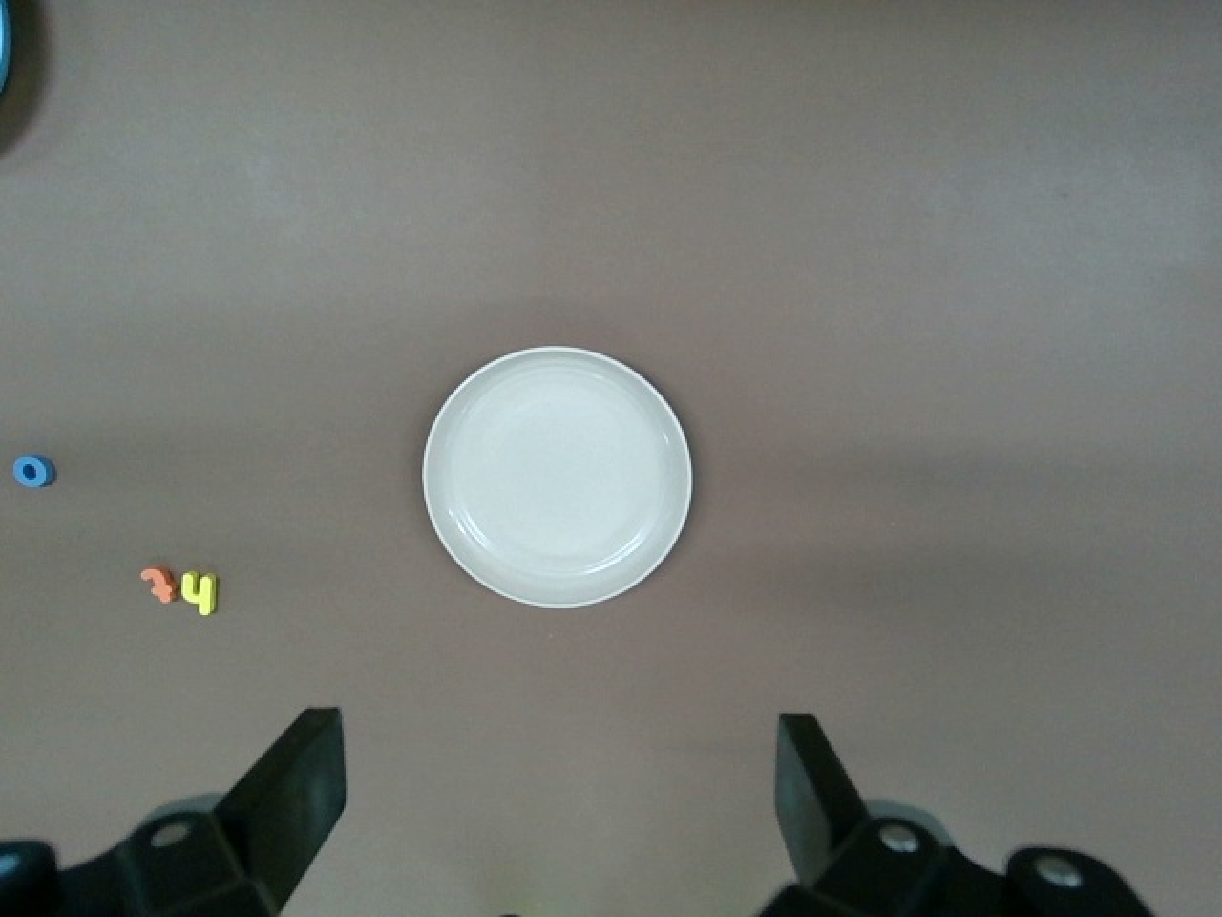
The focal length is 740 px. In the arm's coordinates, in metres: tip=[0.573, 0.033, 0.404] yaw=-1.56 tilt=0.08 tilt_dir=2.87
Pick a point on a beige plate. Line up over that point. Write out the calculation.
Beige plate: at (556, 476)
Going straight down, the gripper lands at: (607, 439)
Error right in the picture ≈ -0.039 m
Error up in the picture ≈ -0.029 m
Picture right, in the arm's axes = (cos(yaw), sin(yaw)) = (cos(-1.56), sin(-1.56)) = (0.011, -1.000)
Picture up, in the arm's axes = (-sin(yaw), cos(yaw)) = (1.000, 0.011)
Move = error right · picture right + error up · picture up = -0.039 · (0.011, -1.000) + (-0.029) · (1.000, 0.011) = (-0.029, 0.039) m
Goal = tip + move = (0.573, 0.033) + (-0.029, 0.039) = (0.544, 0.072) m
Distance to move = √((-0.029)² + 0.039²) = 0.049 m
Lined up already (within 0.02 m)? 0.049 ≥ 0.02, so no
